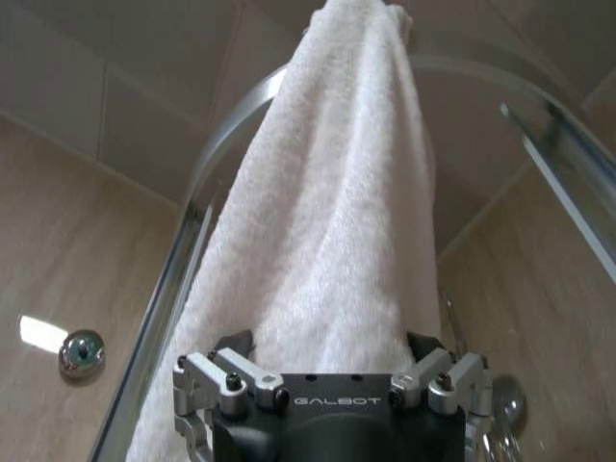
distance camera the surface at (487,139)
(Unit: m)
About 0.87 meters.

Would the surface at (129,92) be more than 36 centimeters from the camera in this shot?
Yep.

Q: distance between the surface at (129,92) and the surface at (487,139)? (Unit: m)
About 1.00 meters.

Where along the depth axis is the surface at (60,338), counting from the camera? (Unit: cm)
About 74 centimeters.

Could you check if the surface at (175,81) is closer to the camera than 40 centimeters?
Nope.

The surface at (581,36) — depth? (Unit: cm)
About 71 centimeters.

